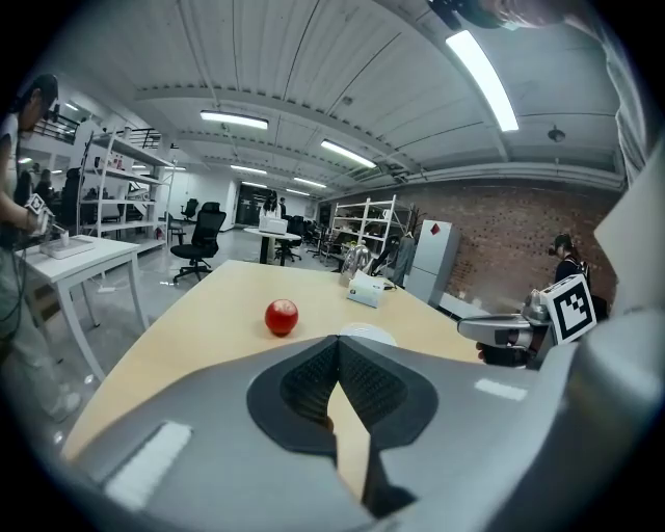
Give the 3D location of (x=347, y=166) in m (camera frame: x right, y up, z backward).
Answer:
(0.357, 2.728, -4.069)

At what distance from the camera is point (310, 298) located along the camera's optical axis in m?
0.558

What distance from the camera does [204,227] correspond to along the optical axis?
183.8cm

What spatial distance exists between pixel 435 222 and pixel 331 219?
3.582 m

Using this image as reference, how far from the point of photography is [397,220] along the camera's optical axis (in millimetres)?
3271

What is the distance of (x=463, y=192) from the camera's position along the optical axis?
228.9cm

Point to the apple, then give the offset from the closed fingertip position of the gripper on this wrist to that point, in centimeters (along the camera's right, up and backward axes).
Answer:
(282, 317), offset (-12.3, -6.8, -21.1)

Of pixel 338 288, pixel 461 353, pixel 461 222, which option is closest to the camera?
pixel 461 353

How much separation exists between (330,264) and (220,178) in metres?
5.027

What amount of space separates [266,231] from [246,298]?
7.108 feet

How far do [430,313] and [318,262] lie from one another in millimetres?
3865

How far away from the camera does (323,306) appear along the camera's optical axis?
20.81 inches

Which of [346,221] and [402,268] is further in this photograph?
[346,221]

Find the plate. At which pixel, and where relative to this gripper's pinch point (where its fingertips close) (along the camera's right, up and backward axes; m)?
[371, 334], offset (0.092, -0.145, -0.292)

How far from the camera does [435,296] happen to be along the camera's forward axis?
95.49 inches

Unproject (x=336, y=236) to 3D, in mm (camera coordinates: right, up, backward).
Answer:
(34, 809, -4882)

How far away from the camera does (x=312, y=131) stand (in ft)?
8.343

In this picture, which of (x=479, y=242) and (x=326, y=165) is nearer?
(x=479, y=242)

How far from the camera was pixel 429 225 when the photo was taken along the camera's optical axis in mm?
2347
